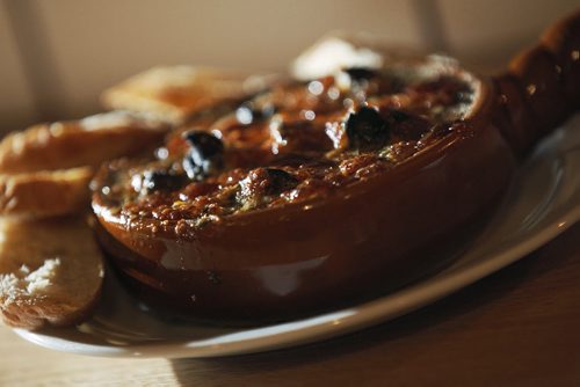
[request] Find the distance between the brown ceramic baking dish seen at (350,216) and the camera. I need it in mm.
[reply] 383 mm
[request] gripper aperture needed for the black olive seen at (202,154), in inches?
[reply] 0.7 in
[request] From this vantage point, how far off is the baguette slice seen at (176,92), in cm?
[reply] 58.1 cm
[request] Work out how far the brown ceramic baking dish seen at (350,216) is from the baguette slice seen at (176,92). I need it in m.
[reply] 0.218 m
